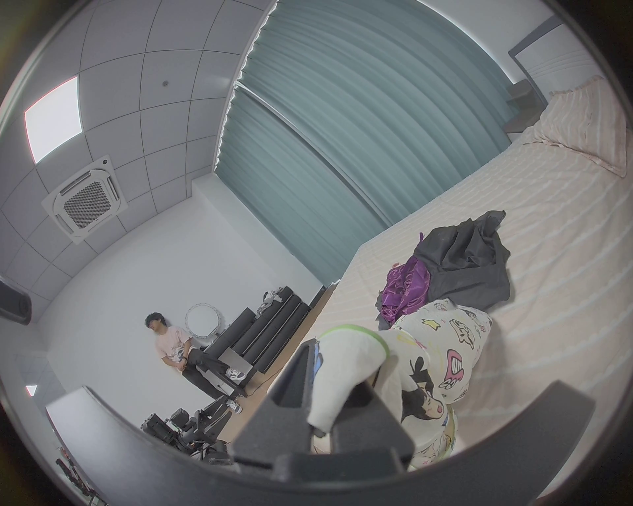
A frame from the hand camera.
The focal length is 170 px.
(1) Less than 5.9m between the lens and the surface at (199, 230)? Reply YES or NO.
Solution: YES.
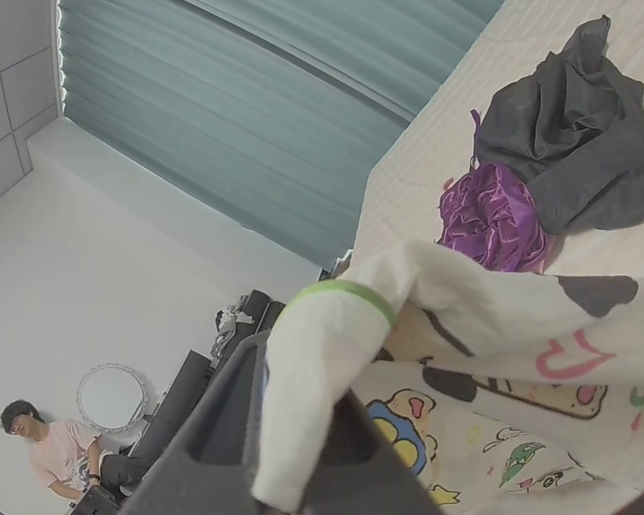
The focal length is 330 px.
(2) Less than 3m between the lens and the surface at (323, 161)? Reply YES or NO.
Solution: YES.
